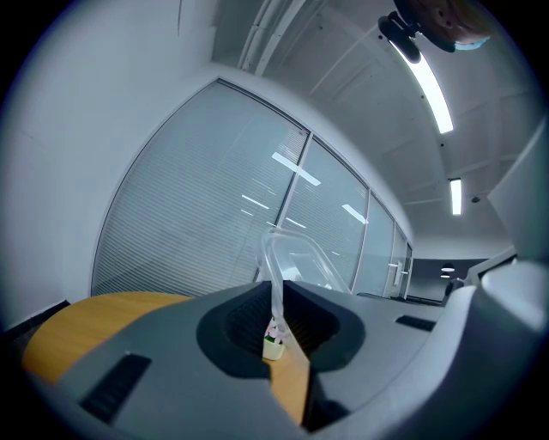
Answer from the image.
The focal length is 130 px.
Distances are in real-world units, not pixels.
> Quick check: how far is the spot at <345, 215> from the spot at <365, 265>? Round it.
Roughly 71 cm
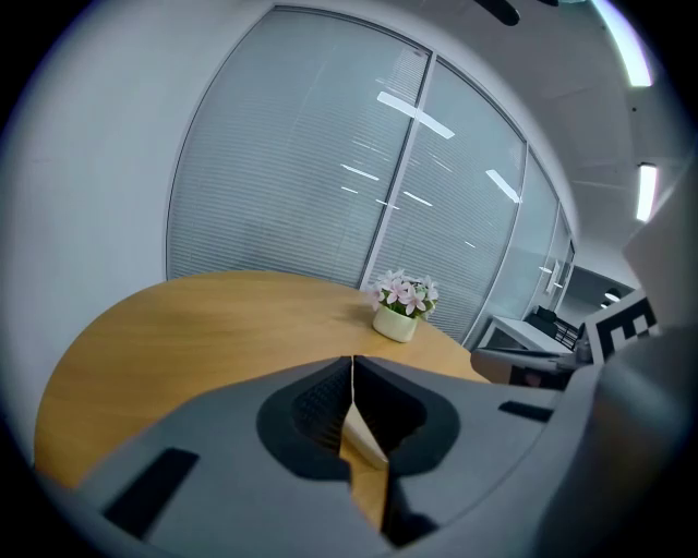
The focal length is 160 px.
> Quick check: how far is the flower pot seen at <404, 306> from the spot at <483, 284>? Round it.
Roughly 108 cm
